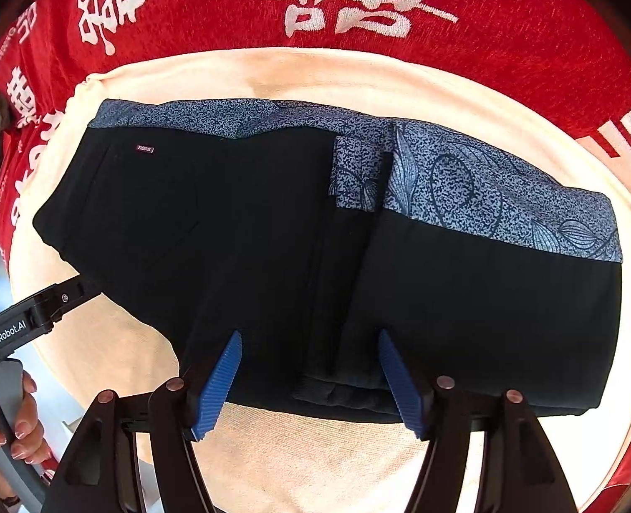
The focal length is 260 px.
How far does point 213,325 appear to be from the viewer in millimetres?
131

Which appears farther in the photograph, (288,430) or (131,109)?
(131,109)

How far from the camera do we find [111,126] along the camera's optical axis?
0.181 metres

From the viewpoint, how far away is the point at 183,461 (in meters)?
0.040

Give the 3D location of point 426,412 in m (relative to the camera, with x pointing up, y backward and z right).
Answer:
(-0.048, -0.063, 0.035)

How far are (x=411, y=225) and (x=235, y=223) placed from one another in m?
0.096

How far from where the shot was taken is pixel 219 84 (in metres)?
0.227

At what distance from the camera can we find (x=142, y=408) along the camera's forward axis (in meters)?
0.060

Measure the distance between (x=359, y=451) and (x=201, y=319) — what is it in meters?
0.133

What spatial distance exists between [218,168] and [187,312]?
0.313 feet

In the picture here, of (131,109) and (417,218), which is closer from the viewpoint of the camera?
(417,218)

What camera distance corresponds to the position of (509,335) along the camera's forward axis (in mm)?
105

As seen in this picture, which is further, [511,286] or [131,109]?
[131,109]

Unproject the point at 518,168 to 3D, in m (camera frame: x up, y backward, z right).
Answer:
(0.062, -0.127, 0.140)

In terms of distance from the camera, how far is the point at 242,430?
14.6 cm

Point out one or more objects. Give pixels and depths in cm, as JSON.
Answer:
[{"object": "towel", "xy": [336, 462], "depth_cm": 13.2}]

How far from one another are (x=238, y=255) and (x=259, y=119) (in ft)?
0.337

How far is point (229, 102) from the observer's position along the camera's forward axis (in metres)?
0.169
